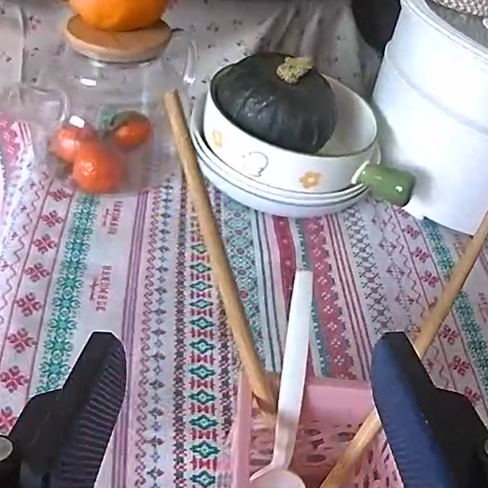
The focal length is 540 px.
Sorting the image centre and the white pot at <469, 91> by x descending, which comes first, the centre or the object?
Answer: the object
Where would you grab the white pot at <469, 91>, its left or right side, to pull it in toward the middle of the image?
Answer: left
